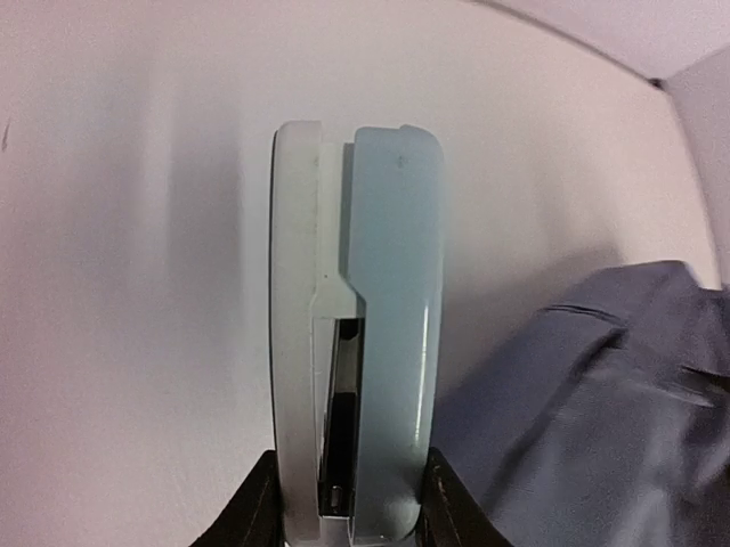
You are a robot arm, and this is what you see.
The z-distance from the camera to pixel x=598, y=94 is 13 inches.
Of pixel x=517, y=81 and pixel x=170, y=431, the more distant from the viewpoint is pixel x=517, y=81.
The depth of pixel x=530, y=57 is 12 inches.
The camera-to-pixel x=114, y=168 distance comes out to 8 inches.
